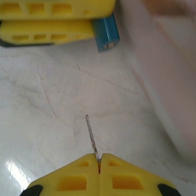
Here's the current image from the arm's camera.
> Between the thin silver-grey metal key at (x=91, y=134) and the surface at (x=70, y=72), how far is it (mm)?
64 mm
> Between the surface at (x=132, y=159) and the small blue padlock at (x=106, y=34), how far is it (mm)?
94 mm
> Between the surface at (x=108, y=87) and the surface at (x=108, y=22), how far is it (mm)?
71 mm
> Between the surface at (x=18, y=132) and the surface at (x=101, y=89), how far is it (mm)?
85 mm
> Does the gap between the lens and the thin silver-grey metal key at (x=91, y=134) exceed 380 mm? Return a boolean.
false
